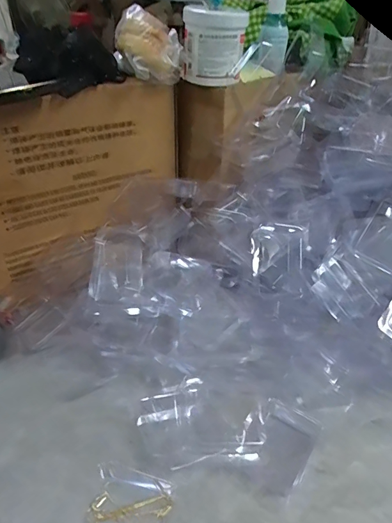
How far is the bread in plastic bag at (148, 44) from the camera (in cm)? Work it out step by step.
Opposite edges: (140, 5), (140, 79)
Real size ≈ 8.9 cm
Size in pixels = 79 - 5 = 74 px
Focal length ≈ 390 px
Distance = focal length × real size / size in pixels = 390 × 8.9 / 74 = 46.9 cm
